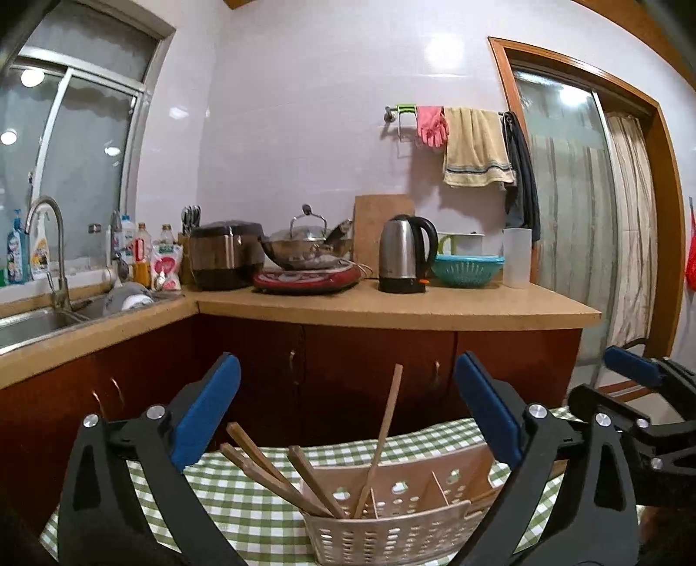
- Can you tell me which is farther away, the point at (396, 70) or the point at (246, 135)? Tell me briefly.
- The more distant is the point at (246, 135).
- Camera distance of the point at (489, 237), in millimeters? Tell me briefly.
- It's 1026 mm away.
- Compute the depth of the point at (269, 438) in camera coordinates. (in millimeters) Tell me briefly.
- Somewhere near 746 mm.
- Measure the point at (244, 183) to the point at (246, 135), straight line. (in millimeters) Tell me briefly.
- Looks like 282 mm.
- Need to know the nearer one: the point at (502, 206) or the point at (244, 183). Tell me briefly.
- The point at (502, 206), it seems.
